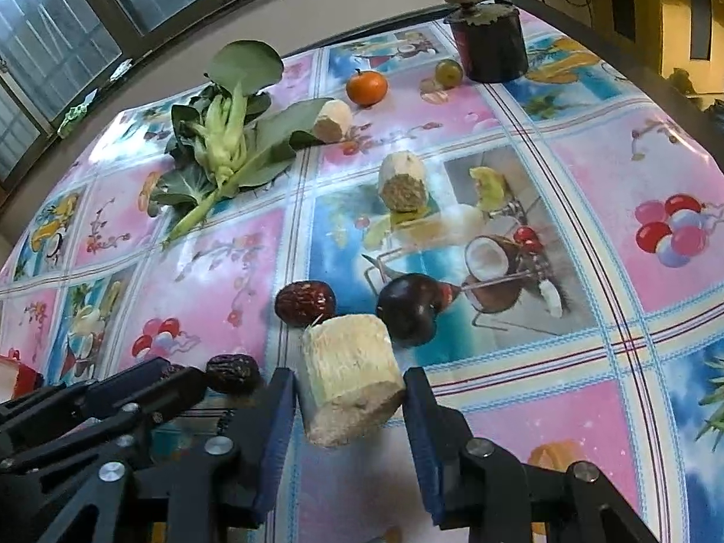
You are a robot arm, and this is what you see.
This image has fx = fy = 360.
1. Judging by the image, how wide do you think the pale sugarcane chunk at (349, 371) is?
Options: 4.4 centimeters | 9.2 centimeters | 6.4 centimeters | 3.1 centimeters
3.1 centimeters
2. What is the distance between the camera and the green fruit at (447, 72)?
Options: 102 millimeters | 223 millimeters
223 millimeters
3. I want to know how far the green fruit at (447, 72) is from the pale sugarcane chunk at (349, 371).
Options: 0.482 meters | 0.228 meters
0.228 meters
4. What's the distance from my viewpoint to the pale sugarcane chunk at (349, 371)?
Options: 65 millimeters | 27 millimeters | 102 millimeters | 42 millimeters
102 millimeters
